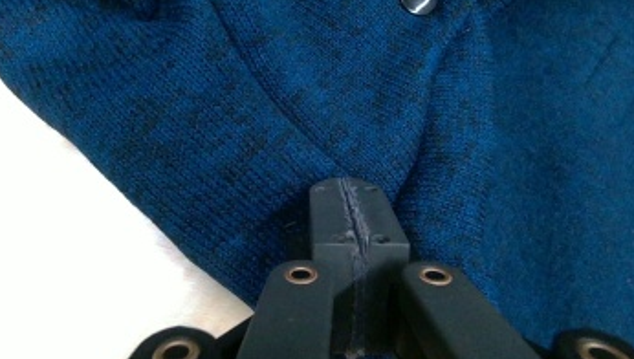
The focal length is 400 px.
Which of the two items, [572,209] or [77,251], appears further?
[572,209]

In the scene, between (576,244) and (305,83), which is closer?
(305,83)

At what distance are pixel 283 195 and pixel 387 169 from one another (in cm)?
2.9

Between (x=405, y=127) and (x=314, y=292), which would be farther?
(x=405, y=127)

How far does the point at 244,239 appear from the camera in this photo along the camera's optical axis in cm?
9.4

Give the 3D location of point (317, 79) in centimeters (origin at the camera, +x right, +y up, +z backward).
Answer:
(0.0, 2.8, -11.3)

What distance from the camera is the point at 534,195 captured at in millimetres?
138

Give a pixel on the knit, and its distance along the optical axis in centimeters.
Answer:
(240,77), 10.4 centimeters

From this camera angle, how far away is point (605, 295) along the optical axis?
0.130m

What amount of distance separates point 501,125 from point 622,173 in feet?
0.155

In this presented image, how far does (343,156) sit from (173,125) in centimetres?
4.3

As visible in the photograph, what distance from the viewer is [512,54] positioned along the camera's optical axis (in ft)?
0.486

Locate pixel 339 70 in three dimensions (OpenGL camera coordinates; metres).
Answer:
(0.007, 0.031, -0.116)

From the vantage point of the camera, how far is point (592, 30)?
15.6cm

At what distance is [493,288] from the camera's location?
0.360ft

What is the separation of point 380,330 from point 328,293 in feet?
0.073

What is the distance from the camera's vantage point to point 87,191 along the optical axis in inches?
4.44

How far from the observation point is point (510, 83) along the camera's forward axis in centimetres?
14.6
